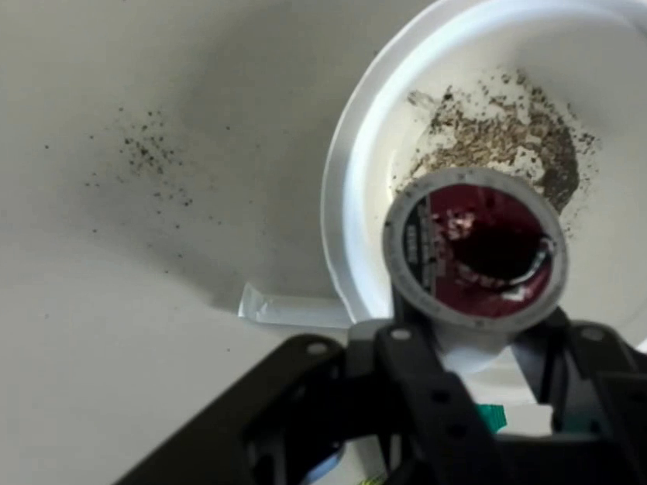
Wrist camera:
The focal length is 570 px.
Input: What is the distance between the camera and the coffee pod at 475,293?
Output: 13.9 cm
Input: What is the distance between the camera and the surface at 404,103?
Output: 22.0 cm
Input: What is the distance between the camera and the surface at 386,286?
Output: 21.1 cm
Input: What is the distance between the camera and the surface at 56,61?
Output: 21.5 cm
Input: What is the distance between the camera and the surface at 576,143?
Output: 23.7 cm
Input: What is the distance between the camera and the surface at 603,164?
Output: 23.8 cm
